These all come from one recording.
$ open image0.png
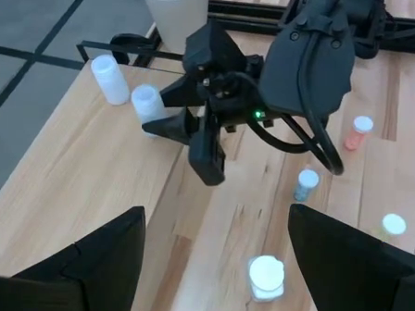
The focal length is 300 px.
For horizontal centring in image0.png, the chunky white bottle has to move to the right.
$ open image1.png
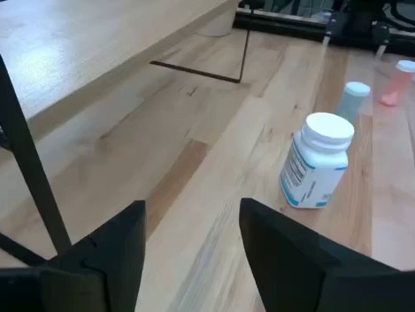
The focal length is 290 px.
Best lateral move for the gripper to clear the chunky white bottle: left.
